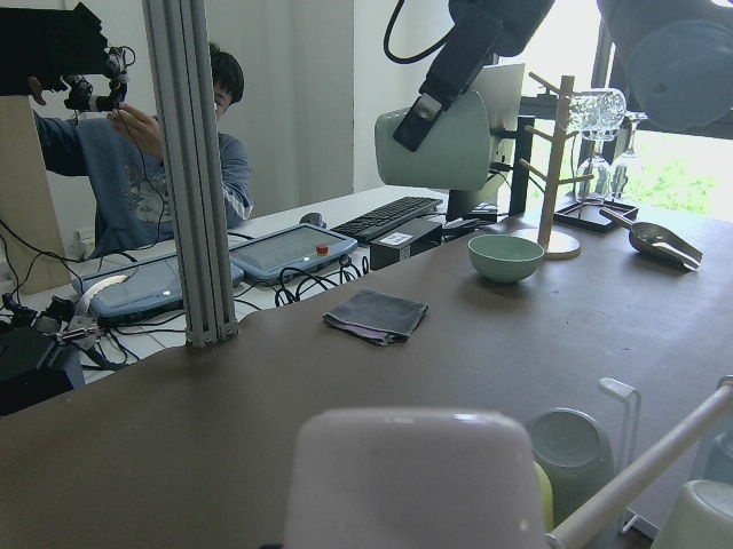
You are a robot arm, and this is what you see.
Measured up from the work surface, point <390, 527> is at 330 mm.
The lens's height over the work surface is 393 mm.
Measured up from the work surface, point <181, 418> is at 0 mm.
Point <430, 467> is 335 mm above the work surface.
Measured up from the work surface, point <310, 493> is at 327 mm.
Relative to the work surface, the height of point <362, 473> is 334 mm.
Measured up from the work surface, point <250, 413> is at 0 mm.
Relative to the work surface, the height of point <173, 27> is 402 mm.
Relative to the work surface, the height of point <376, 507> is 331 mm.
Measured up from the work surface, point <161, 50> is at 379 mm.
